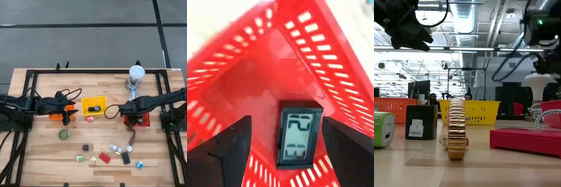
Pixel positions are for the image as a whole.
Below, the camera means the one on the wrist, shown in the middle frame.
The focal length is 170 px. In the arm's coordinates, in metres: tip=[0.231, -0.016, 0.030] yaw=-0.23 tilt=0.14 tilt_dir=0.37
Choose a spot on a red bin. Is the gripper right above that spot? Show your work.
Red bin: at (260, 93)
Spot straight below the gripper: (279, 105)
Error right in the picture ≈ -0.015 m
Error up in the picture ≈ 0.009 m
Picture right, in the arm's axes = (cos(yaw), sin(yaw)) = (cos(-0.23), sin(-0.23)) = (0.974, -0.228)
Picture up, in the arm's axes = (-sin(yaw), cos(yaw)) = (0.228, 0.974)
Move = error right * picture right + error up * picture up = -0.015 * (0.974, -0.228) + 0.009 * (0.228, 0.974) = (-0.013, 0.012) m
Goal = tip + move = (0.231, -0.016) + (-0.013, 0.012) = (0.218, -0.004) m
Length of the move = sqrt((-0.013)^2 + 0.012^2) = 0.018 m
Lined up (within 0.02 m)? 0.018 < 0.02, so yes
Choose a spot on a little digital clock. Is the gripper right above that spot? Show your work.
Little digital clock: at (298, 136)
Spot straight below the gripper: (279, 105)
Error right in the picture ≈ 0.016 m
Error up in the picture ≈ -0.026 m
Picture right, in the arm's axes = (cos(yaw), sin(yaw)) = (cos(-0.23), sin(-0.23)) = (0.974, -0.228)
Picture up, in the arm's axes = (-sin(yaw), cos(yaw)) = (0.228, 0.974)
Move = error right * picture right + error up * picture up = 0.016 * (0.974, -0.228) + (-0.026) * (0.228, 0.974) = (0.010, -0.029) m
Goal = tip + move = (0.231, -0.016) + (0.010, -0.029) = (0.241, -0.045) m
Length of the move = sqrt(0.010^2 + (-0.029)^2) = 0.031 m
Lined up (within 0.02 m)? 0.031 >= 0.02, so no
